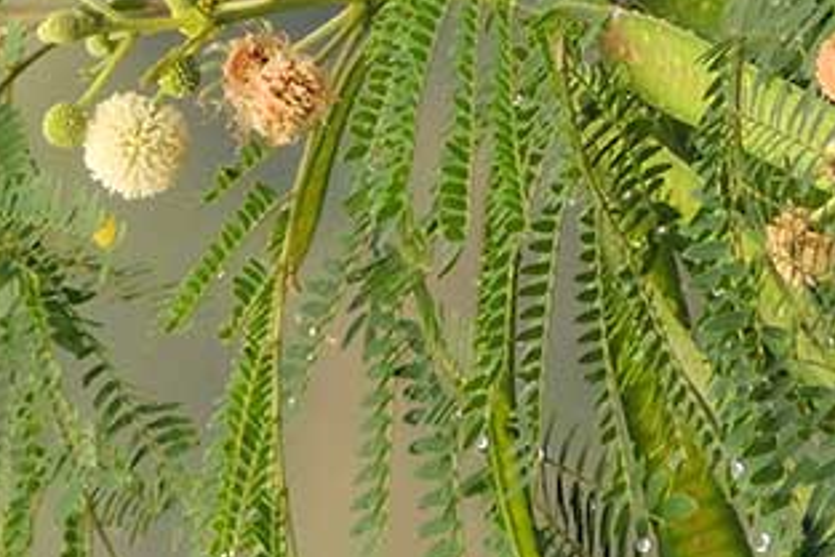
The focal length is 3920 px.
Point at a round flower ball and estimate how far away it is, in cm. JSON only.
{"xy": [273, 89], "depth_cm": 67.9}
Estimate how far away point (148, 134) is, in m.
0.691
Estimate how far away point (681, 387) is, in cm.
67.2
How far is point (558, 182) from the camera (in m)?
0.684
